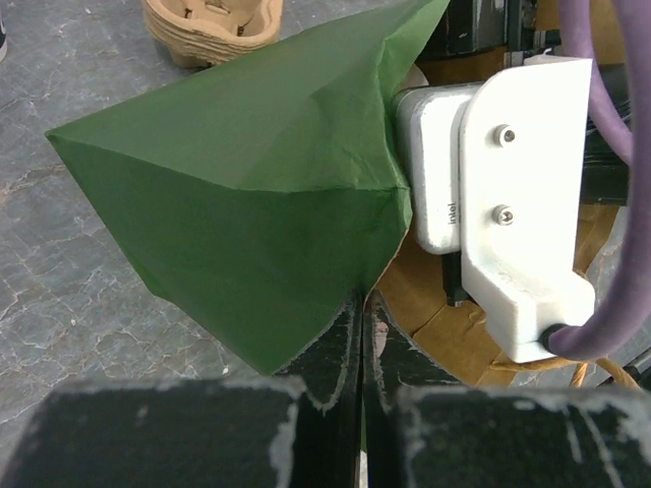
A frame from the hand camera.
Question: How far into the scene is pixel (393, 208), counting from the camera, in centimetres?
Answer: ~11.8 centimetres

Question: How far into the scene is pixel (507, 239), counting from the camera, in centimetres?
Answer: ~10.7 centimetres

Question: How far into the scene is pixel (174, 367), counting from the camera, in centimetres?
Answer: ~32.2 centimetres

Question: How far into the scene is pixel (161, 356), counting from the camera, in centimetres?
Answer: ~32.2 centimetres

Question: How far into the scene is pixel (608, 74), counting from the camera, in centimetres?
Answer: ~15.0 centimetres

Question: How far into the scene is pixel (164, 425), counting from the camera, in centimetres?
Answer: ~3.3 centimetres

